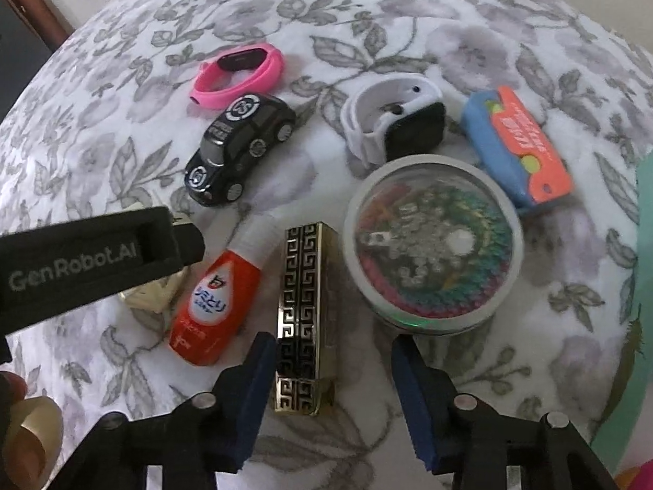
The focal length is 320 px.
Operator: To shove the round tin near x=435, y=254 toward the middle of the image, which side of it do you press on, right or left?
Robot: right
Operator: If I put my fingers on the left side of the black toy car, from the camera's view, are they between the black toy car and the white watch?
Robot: no
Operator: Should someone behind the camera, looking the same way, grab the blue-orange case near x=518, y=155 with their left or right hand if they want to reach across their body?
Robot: left
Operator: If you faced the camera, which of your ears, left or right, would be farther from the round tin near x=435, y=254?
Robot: right
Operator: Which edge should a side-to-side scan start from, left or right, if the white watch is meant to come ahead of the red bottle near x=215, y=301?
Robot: right
